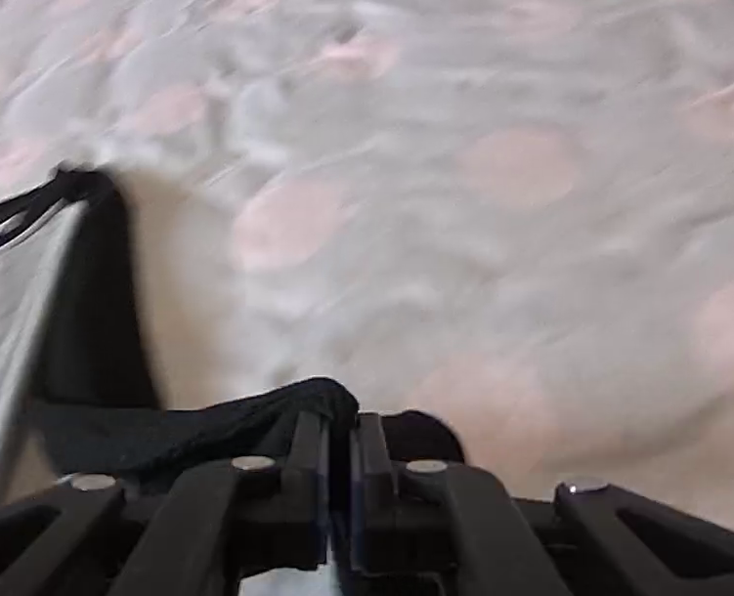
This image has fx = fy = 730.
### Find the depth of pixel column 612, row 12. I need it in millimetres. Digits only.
546

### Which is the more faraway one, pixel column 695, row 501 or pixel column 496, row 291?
pixel column 496, row 291

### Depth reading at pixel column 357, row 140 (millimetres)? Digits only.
492

